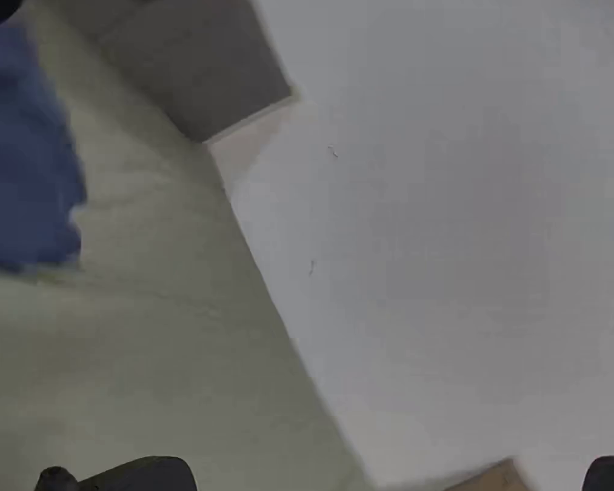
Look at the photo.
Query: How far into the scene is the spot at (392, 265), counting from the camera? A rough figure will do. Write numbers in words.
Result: One hundred seven centimetres.
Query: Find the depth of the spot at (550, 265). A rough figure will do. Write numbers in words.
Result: Ninety-four centimetres.
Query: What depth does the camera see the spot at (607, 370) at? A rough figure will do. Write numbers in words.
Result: Eighty-three centimetres.
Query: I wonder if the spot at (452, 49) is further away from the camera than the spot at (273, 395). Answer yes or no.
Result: Yes.
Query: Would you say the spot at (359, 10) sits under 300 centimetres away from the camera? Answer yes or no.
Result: Yes.
